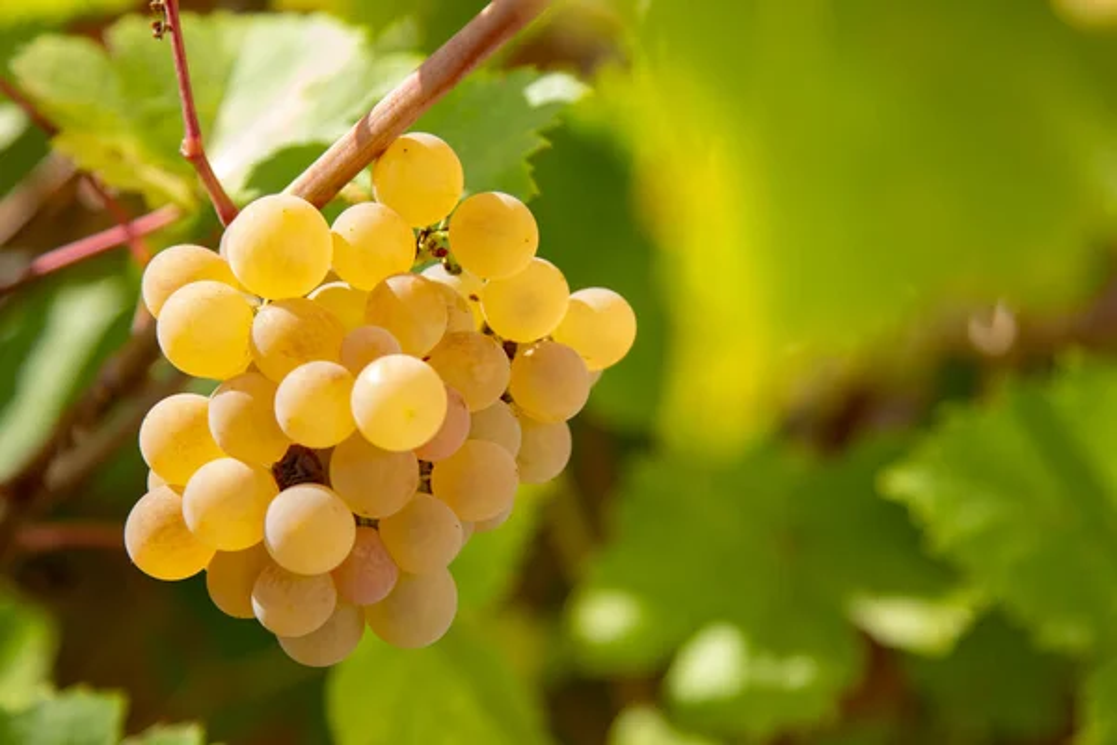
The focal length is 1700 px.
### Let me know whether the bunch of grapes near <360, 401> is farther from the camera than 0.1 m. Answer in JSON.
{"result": true}

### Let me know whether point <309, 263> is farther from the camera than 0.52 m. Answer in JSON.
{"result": false}

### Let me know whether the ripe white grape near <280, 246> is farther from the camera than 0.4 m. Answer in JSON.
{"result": false}

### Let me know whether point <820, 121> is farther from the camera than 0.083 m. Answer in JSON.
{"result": true}

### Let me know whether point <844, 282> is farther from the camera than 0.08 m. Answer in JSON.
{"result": true}

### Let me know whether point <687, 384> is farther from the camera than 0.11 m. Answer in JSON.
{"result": true}

